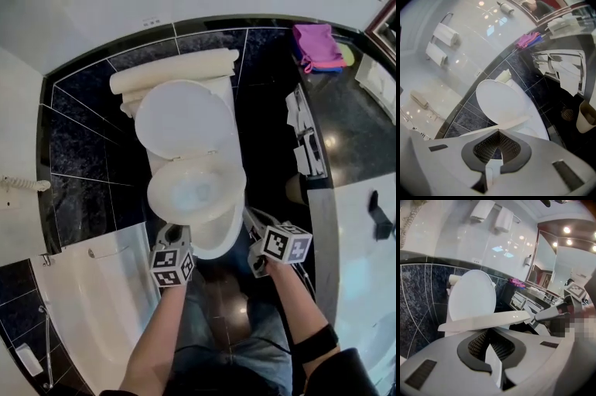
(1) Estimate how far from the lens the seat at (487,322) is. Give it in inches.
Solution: 2.9 in
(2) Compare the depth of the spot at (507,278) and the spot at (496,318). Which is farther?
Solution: the spot at (507,278)
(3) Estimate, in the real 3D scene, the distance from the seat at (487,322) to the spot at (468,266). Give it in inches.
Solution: 21.6 in
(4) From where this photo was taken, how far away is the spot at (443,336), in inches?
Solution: 18.9 in
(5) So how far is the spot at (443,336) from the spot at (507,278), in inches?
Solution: 45.0 in
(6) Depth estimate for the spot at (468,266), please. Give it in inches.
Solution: 17.4 in
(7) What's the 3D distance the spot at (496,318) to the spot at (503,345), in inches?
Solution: 1.6 in
